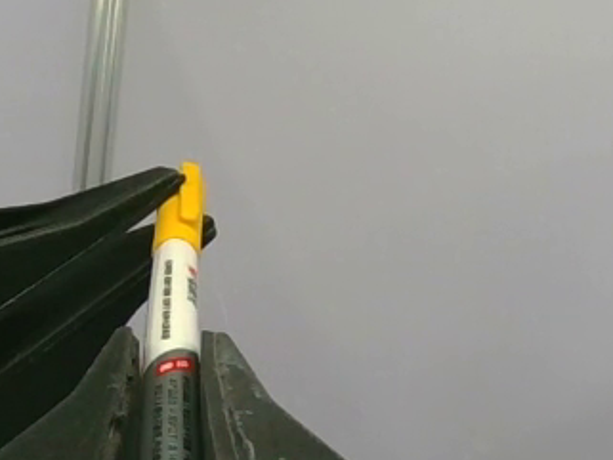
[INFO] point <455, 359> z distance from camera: 0.747 m.
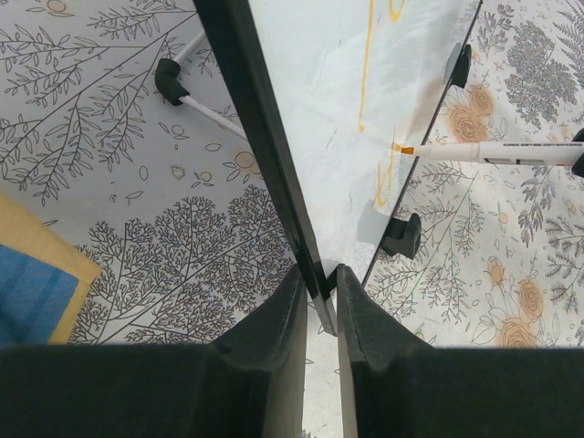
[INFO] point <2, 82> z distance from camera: 0.185 m.
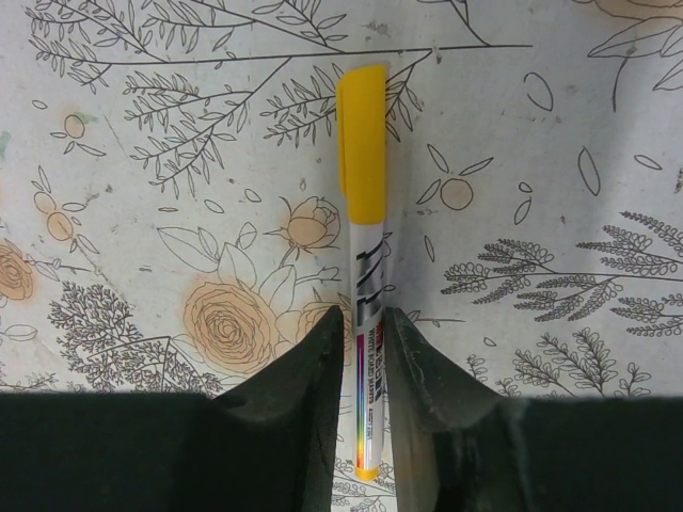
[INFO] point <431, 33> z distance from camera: 0.117 m.
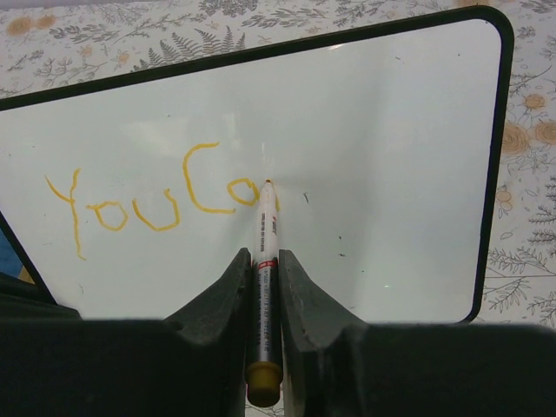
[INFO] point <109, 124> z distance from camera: 0.200 m.
